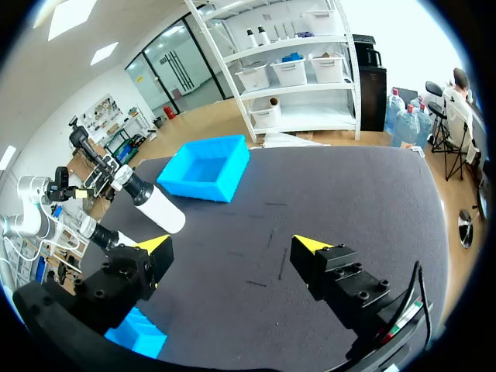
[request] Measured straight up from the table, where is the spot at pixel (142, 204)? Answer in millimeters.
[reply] 124
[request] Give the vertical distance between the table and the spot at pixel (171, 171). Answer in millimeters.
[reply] 55
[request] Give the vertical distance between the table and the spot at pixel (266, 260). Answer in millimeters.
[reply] 0
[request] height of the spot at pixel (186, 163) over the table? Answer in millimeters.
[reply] 26
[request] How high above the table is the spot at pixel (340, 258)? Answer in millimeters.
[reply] 191
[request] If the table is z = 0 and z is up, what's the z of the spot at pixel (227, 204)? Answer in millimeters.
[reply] 0
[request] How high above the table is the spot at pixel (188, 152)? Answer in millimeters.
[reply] 46
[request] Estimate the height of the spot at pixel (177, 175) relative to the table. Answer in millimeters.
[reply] 31
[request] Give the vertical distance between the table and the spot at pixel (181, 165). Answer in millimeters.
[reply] 39
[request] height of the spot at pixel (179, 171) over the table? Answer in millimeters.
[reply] 33
